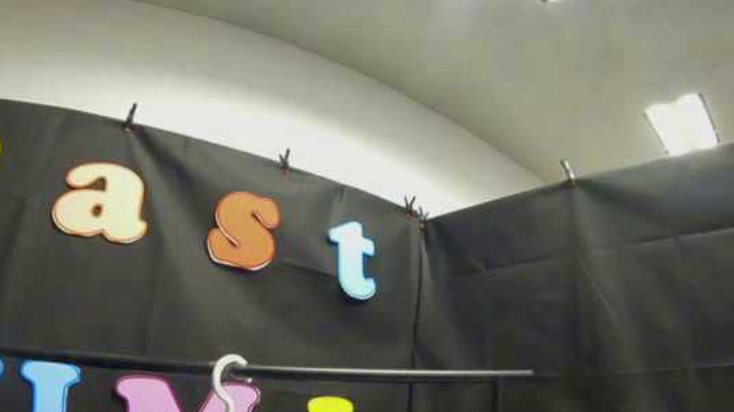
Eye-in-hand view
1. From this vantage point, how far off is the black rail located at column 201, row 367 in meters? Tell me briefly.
Maybe 0.43 m.
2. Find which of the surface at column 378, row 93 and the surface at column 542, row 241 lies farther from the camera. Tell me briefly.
The surface at column 378, row 93 is the farther one.
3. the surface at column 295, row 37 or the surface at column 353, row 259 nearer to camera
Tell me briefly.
The nearer one is the surface at column 353, row 259.
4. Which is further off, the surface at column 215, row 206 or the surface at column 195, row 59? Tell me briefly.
It's the surface at column 195, row 59.
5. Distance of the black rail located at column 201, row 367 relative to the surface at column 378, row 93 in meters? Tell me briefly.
Somewhere around 2.37 m.
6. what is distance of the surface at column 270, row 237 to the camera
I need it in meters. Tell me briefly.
Its depth is about 1.20 m.
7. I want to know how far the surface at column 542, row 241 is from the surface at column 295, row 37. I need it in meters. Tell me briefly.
They're about 1.89 m apart.
